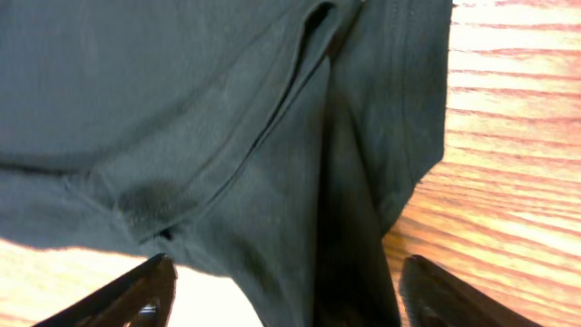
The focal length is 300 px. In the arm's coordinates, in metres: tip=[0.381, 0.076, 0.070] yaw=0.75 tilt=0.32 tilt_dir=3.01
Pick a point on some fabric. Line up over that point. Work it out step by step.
Fabric: at (222, 123)
Where the gripper would land: (313, 205)
Offset right in the picture ≈ -0.053 m
Offset up in the picture ≈ 0.043 m
Picture right, in the arm's axes = (cos(yaw), sin(yaw)) = (cos(0.75), sin(0.75)) = (0.732, 0.682)
Picture up, in the arm's axes = (-sin(yaw), cos(yaw)) = (-0.682, 0.732)
Move = offset right × picture right + offset up × picture up = -0.053 × (0.732, 0.682) + 0.043 × (-0.682, 0.732) = (-0.068, -0.005) m
Target = tip + move = (0.381, 0.076) + (-0.068, -0.005) = (0.313, 0.071) m
Length of the move = √((-0.068)² + (-0.005)²) = 0.068 m
Already lined up (within 0.02 m)? 0.068 ≥ 0.02, so no
